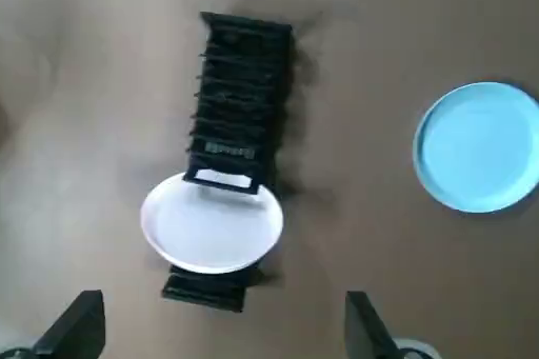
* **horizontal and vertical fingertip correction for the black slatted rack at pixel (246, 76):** right by 0.3 cm, then up by 11.1 cm
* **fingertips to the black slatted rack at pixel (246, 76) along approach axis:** 42.6 cm
